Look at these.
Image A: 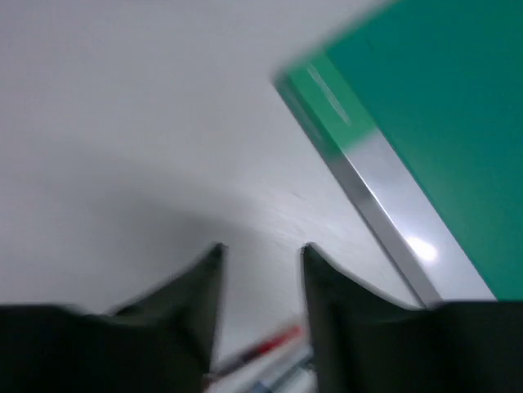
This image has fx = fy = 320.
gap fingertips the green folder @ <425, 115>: 196 mm
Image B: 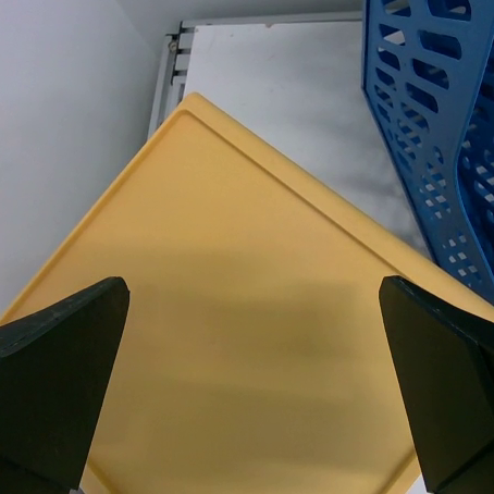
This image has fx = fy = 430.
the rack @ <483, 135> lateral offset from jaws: Right 161 mm
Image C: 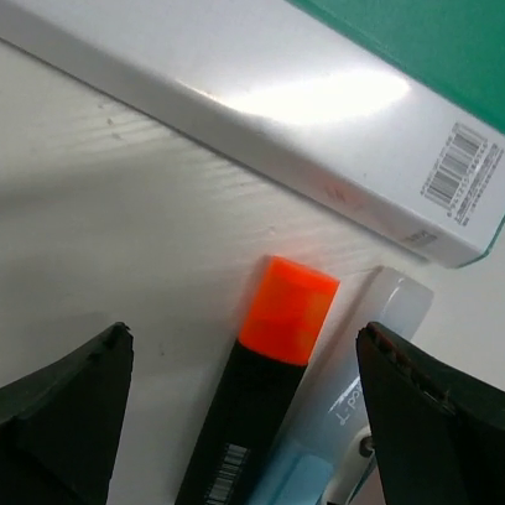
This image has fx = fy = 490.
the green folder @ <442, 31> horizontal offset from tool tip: Right 60 mm
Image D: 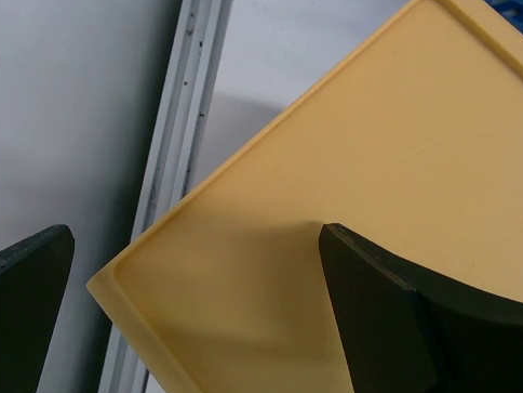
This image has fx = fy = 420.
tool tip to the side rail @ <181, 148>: 273 mm
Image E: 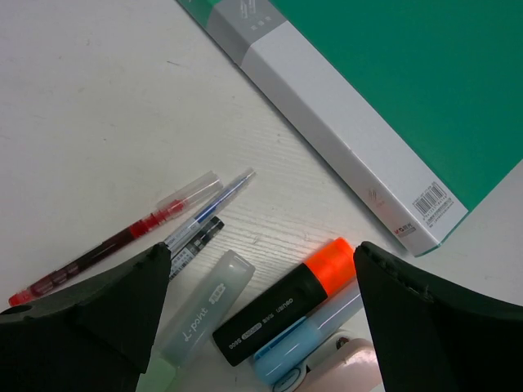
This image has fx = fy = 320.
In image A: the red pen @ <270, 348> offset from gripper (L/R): Right 6 mm
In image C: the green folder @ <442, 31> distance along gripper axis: 64 mm
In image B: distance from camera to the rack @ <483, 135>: 304 mm
